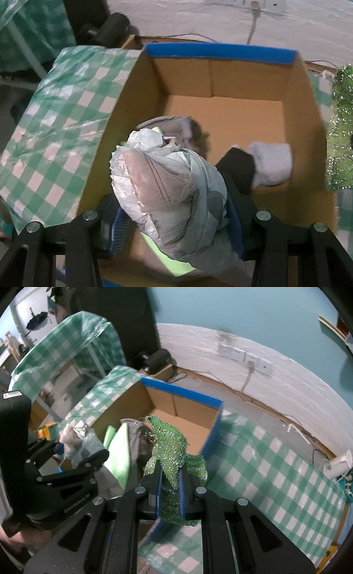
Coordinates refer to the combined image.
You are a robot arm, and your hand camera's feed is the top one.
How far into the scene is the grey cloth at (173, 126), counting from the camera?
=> By my estimate, the grey cloth at (173, 126) is 24cm from the camera.
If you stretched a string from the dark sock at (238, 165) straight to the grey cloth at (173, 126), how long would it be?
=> The dark sock at (238, 165) and the grey cloth at (173, 126) sit about 9cm from each other.
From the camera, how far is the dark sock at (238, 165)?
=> The distance from the camera to the dark sock at (238, 165) is 23cm.
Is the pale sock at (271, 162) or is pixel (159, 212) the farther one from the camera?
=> Between the pale sock at (271, 162) and pixel (159, 212), the one lying at greater depth is the pale sock at (271, 162).
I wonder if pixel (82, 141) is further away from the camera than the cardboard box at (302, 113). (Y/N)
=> Y
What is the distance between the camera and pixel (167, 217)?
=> The distance from the camera to pixel (167, 217) is 8cm.
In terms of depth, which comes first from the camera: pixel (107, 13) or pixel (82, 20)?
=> Between pixel (107, 13) and pixel (82, 20), the lens is nearest to pixel (82, 20).
